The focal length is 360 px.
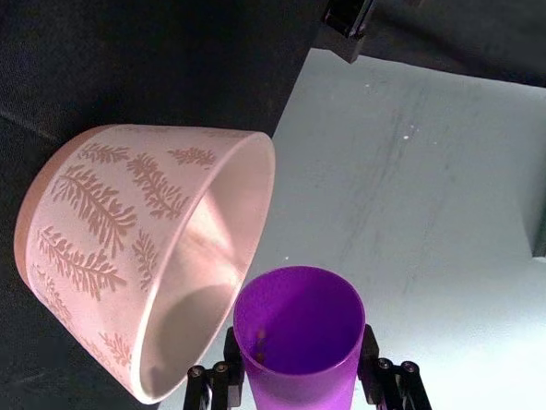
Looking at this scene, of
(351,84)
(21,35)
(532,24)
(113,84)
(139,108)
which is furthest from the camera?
(351,84)

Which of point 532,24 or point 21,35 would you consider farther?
point 532,24

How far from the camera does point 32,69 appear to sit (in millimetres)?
133

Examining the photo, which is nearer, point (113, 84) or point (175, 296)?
point (113, 84)

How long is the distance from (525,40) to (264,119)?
0.557m

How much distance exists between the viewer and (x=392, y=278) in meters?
0.699

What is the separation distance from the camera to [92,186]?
137mm

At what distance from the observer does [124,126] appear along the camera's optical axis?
0.171 m

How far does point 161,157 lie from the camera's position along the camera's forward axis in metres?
0.139

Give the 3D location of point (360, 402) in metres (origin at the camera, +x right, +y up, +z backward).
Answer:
(0.161, -0.363, -0.664)

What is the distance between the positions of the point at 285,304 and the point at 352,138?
2.122ft

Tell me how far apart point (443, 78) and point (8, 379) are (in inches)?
33.24

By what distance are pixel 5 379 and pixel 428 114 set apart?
78.4cm

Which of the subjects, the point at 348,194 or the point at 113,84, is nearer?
the point at 113,84

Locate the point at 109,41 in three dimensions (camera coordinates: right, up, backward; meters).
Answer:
(-0.074, 0.074, -0.162)

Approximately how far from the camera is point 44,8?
0.425 feet

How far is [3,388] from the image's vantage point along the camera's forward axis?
0.598 ft

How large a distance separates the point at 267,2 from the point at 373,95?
1.694 ft

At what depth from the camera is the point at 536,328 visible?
649mm

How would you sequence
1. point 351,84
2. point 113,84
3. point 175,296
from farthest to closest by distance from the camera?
point 351,84
point 175,296
point 113,84

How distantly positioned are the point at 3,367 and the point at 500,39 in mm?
821

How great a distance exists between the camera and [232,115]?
33.1 centimetres

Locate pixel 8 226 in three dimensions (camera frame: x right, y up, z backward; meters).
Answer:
(-0.109, -0.009, -0.148)
